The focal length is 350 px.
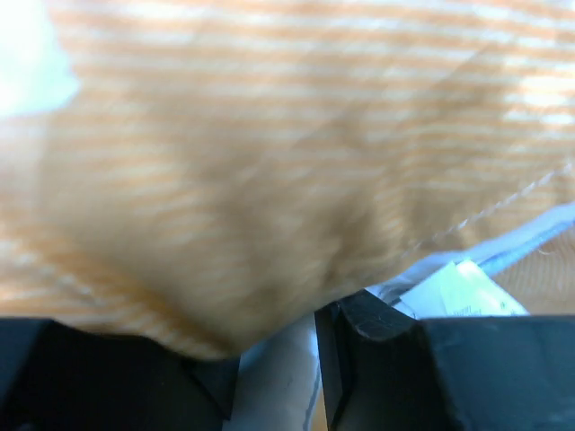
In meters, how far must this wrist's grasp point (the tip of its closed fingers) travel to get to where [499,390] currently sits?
0.120

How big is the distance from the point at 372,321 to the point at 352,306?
13mm

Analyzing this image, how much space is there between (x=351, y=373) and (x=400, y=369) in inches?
1.33

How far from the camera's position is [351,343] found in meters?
0.077

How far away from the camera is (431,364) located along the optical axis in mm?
44

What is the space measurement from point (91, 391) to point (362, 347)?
1.84 inches

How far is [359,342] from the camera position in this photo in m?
0.070

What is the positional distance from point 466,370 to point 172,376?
0.208 ft

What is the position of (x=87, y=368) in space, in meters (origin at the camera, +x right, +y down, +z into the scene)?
(-0.029, 0.021, 0.049)

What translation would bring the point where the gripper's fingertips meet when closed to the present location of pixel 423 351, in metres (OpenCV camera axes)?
(0.022, 0.001, -0.105)

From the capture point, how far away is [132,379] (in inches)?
2.34

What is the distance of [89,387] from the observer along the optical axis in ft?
0.170

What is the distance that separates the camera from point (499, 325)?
35mm

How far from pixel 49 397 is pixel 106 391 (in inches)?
0.51

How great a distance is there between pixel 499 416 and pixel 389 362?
0.071 ft

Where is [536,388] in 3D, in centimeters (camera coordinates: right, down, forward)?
(2.2, 1.5, 3.1)

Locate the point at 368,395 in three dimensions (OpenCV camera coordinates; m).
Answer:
(0.015, 0.034, 0.068)

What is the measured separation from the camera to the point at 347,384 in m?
0.083

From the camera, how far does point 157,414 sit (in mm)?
73

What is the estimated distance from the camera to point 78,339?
44 mm
